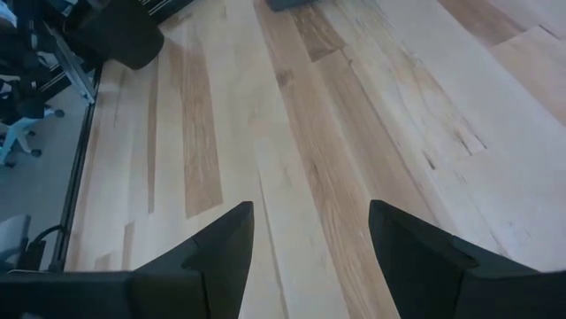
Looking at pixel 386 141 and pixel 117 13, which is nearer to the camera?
pixel 386 141

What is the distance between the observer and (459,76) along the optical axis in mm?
233

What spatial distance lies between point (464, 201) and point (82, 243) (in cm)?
40.8

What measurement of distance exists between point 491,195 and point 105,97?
55.1cm

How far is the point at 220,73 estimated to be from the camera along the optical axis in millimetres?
376

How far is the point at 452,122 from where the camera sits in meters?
0.220

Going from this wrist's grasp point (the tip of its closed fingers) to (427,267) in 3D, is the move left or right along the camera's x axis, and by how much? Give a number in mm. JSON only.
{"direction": "right", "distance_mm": 25}

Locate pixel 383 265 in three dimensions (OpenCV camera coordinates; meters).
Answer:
(0.033, 0.034, 0.093)

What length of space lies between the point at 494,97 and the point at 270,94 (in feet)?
0.674

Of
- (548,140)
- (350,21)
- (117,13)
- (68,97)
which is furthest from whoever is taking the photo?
(68,97)

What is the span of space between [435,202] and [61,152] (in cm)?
54.9

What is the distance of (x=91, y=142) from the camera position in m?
0.445

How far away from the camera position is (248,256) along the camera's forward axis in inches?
3.73

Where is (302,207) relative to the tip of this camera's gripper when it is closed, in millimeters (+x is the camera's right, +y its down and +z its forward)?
(6, 21, 134)

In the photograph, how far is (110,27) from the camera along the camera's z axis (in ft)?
1.326

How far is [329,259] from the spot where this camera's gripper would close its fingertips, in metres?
0.122

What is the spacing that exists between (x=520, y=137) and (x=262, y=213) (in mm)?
203

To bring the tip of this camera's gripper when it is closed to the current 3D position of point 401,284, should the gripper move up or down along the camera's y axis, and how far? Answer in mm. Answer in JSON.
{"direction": "down", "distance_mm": 18}

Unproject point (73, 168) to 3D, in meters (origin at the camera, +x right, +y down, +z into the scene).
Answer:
(-0.320, 0.012, 0.432)

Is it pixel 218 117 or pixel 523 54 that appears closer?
pixel 523 54

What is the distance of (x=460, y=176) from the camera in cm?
20.1

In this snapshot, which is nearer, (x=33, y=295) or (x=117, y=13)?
(x=33, y=295)

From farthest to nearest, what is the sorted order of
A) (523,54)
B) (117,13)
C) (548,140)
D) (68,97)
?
(68,97) → (117,13) → (523,54) → (548,140)

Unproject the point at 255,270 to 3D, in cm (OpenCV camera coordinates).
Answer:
(-2.4, 9.1, 23.7)

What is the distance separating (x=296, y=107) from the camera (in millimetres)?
294

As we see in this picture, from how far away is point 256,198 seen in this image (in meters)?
0.268

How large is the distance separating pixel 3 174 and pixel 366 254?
344.4cm
